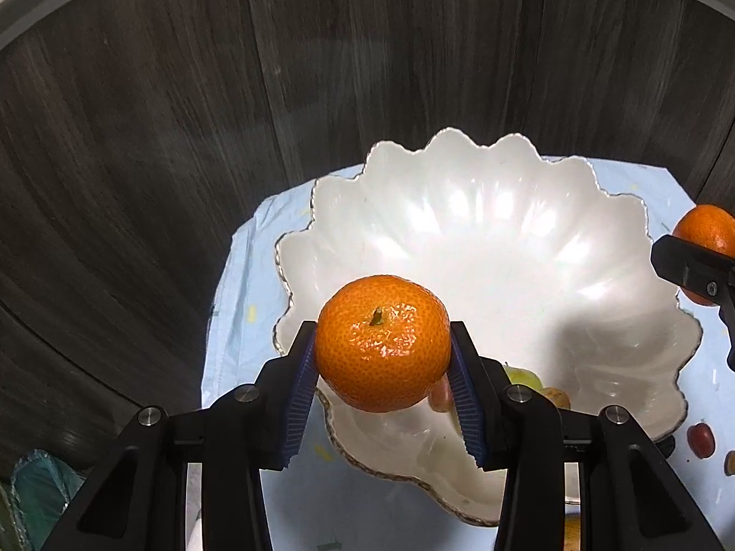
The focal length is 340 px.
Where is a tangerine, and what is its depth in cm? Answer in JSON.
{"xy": [384, 343], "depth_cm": 9.2}
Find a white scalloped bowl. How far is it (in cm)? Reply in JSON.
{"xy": [497, 233], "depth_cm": 28.0}
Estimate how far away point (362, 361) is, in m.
0.09
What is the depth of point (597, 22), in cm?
34.4
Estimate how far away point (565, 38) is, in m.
0.40
